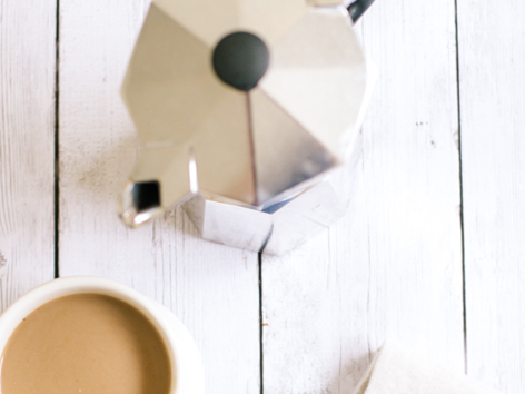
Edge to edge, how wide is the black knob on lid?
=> ~2.4 cm
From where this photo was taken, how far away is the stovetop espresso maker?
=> ~40.2 cm
